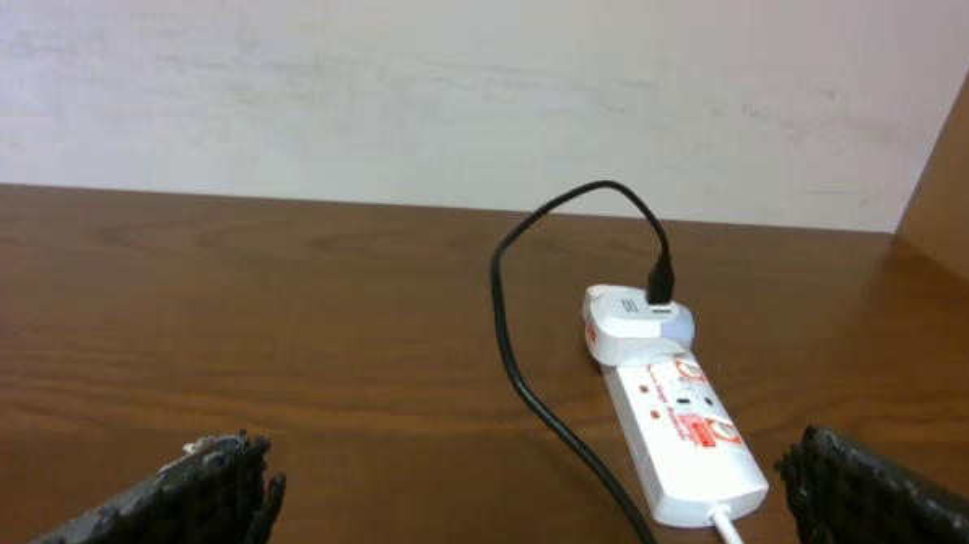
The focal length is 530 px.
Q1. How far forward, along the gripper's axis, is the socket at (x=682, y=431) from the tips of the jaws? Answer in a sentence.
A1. In the pointing direction, the distance still to close between the jaws and the socket at (x=682, y=431) is 16.8 cm.

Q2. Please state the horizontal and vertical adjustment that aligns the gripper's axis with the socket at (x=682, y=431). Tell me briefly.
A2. Move the gripper 9.4 cm right and 12.7 cm down.

